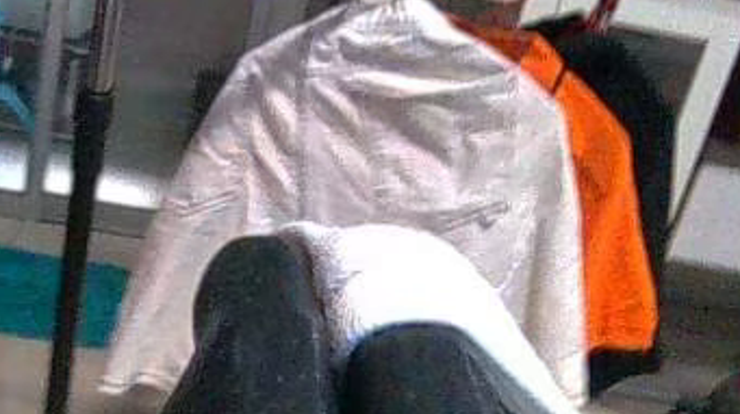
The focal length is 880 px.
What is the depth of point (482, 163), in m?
0.87
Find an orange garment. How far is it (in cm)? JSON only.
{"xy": [621, 298], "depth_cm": 92.2}
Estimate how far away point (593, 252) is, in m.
0.91
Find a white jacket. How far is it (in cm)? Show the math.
Position in the image: (365, 118)
Edges: (168, 191), (576, 201)
Size in pixels = sqrt((576 - 168)^2 + (201 - 191)^2) = 408 px
Real size ≈ 41.4 cm
Distance from the camera = focal length * real size / size in pixels = 880 * 41.4 / 408 = 89.3 cm
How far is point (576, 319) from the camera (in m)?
0.87
